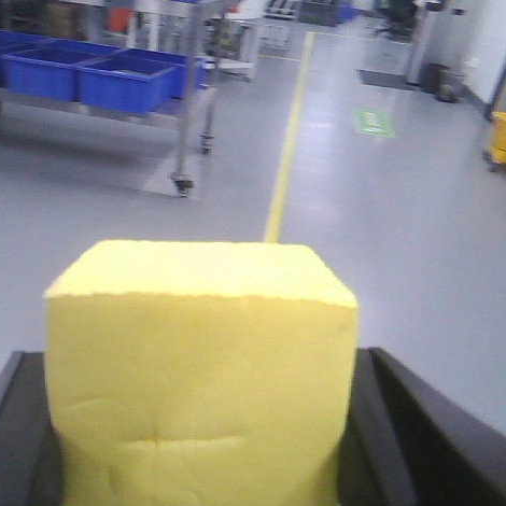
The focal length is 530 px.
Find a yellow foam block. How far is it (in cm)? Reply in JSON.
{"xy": [200, 357], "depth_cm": 8.5}
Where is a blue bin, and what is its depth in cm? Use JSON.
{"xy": [118, 83], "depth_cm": 233.2}
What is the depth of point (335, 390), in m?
0.089
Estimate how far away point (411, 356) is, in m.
1.690
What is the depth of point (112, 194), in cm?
254.4
